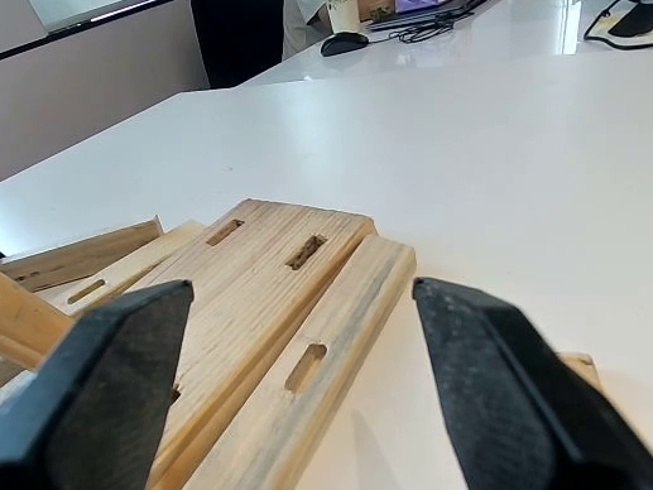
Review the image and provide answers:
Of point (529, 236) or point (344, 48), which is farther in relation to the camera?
point (344, 48)

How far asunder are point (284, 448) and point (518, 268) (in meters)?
0.17

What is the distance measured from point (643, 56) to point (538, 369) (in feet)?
1.77

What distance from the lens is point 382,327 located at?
0.22 metres

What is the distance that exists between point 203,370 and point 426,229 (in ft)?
0.60

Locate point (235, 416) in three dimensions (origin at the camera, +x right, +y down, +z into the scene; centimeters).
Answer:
(-4.3, 8.0, 17.4)

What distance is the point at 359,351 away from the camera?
193 millimetres

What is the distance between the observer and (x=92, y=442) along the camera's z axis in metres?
0.06

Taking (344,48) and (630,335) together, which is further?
(344,48)

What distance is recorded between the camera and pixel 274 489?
0.494ft

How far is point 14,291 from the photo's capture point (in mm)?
193

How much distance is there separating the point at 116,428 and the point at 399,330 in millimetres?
170

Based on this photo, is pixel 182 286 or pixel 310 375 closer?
pixel 182 286

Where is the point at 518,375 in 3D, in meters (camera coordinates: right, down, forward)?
(0.030, 0.020, 0.060)

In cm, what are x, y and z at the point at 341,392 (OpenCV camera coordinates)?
(0.7, 7.3, 18.5)

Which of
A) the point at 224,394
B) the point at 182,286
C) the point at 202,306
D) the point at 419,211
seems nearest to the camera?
the point at 182,286

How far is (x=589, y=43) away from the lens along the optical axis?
511 mm

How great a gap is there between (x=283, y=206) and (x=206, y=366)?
156mm

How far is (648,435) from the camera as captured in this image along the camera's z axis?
147 millimetres

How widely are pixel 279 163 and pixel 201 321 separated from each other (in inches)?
10.60

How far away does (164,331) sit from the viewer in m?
0.08

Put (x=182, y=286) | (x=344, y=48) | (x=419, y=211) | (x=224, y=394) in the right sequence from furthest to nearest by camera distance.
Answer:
(x=344, y=48)
(x=419, y=211)
(x=224, y=394)
(x=182, y=286)

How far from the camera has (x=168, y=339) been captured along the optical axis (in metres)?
0.09
